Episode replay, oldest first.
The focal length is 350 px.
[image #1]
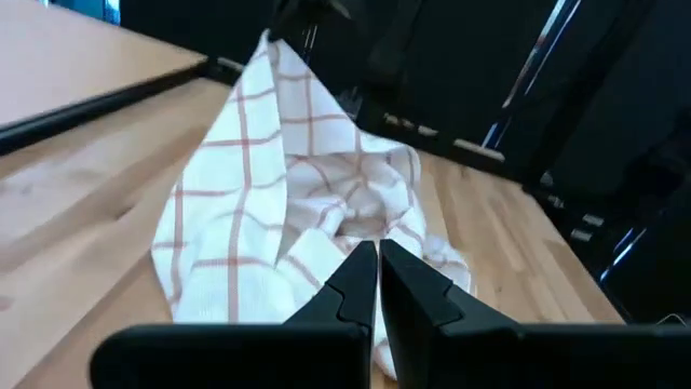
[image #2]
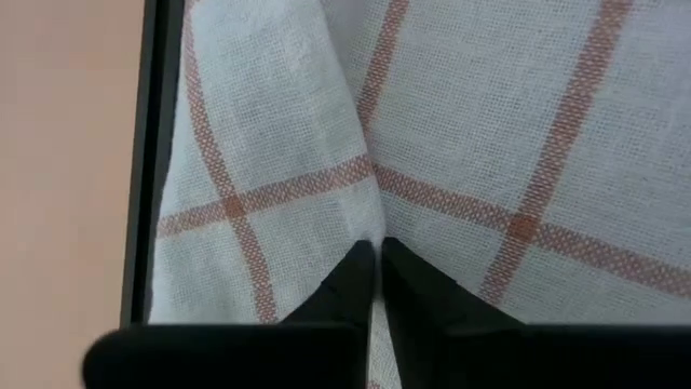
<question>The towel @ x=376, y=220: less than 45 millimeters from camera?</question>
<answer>no</answer>
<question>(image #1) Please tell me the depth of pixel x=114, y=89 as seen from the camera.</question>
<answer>Around 554 millimeters.</answer>
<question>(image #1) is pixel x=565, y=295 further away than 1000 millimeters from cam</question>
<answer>no</answer>
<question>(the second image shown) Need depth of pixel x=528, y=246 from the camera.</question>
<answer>I'd say 90 millimeters.</answer>
